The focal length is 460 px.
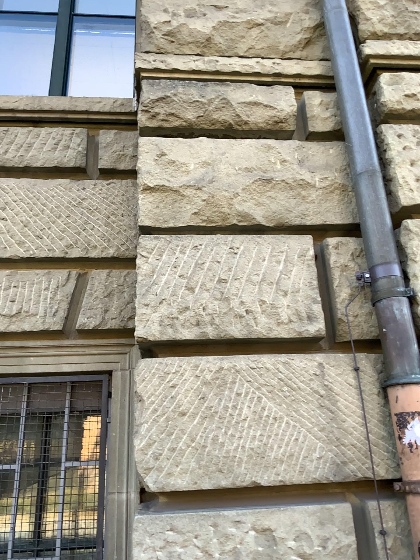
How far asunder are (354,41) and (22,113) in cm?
178

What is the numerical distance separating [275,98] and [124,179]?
859 millimetres

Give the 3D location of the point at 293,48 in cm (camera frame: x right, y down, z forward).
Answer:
(44, -119, 244)

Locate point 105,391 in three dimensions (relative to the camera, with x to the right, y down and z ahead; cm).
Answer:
(-48, 54, 214)

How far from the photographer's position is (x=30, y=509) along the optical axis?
2111 millimetres

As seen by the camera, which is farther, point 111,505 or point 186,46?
point 186,46

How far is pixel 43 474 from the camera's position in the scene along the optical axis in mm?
2164

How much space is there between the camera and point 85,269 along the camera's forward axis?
2205 millimetres

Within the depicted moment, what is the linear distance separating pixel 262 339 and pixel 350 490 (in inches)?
24.3

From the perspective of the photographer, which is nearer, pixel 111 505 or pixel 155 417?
pixel 155 417

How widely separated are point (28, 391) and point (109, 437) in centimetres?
44

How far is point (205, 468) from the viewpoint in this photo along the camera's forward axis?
1564 millimetres

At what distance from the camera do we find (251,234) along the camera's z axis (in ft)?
6.33

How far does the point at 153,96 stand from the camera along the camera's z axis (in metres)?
2.14

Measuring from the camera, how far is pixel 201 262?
184cm

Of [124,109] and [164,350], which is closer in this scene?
[164,350]

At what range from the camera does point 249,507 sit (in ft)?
5.05

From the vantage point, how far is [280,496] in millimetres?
1638

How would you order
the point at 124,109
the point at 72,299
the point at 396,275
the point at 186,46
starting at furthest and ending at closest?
the point at 124,109 → the point at 186,46 → the point at 72,299 → the point at 396,275

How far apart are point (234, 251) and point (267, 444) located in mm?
736

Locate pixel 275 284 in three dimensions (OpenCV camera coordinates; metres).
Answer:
(0.26, 0.04, 1.82)

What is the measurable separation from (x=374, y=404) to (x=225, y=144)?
4.12ft

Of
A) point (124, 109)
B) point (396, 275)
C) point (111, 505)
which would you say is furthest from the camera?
point (124, 109)
